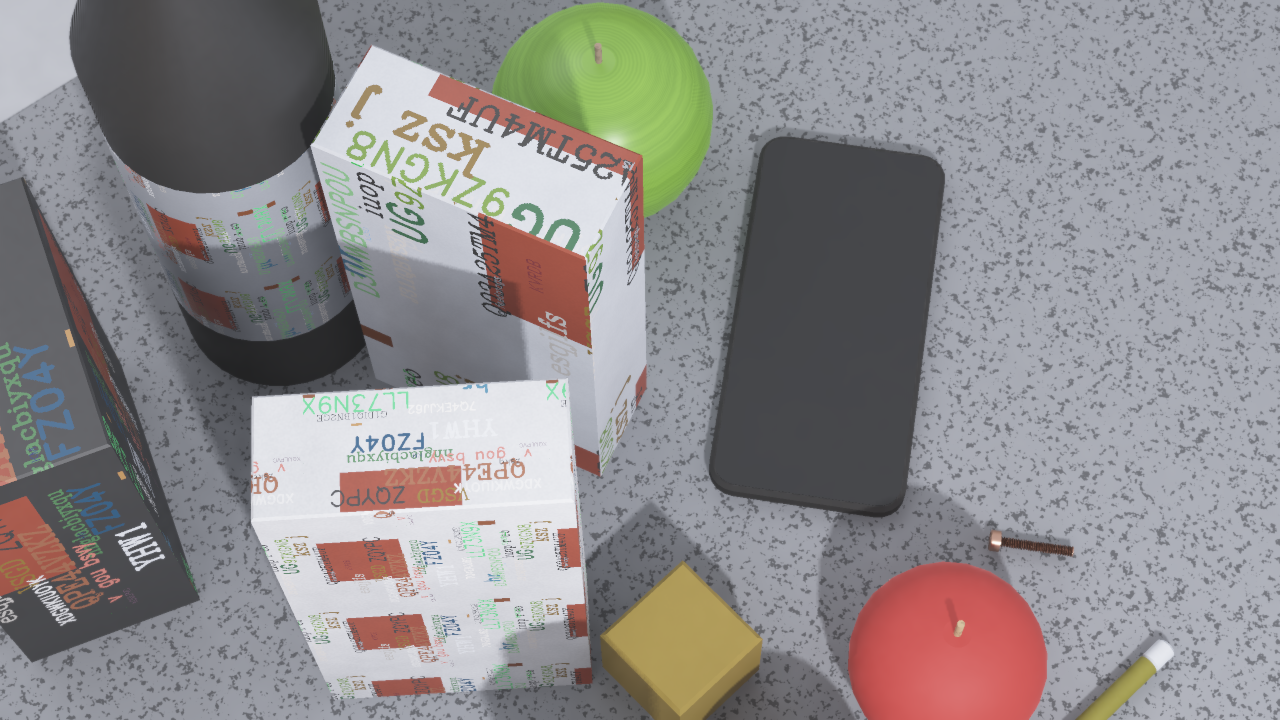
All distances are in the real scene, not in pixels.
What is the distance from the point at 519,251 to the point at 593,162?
0.04m

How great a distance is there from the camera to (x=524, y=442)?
657 mm

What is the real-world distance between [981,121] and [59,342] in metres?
0.38

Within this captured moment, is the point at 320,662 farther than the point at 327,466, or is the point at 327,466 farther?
the point at 320,662

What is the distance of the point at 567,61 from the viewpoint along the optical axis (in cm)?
83.0

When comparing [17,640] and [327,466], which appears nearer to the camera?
[327,466]

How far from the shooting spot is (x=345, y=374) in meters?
0.86

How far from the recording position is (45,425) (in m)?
0.70

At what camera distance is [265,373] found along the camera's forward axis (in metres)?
0.85

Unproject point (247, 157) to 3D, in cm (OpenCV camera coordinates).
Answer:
(-12.0, -6.2, 71.0)

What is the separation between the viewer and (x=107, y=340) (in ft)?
2.75

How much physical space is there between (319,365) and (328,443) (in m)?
0.20

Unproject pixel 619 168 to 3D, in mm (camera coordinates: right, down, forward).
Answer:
(-6, -57, 697)

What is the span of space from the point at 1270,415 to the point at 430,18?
0.36 meters

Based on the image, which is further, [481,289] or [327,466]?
[481,289]

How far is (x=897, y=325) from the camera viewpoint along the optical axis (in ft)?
2.82

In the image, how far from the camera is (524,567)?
2.288ft

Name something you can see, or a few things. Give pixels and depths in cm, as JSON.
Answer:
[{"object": "bolt", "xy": [1026, 545], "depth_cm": 82.7}, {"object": "phone", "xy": [829, 328], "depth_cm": 86.0}]
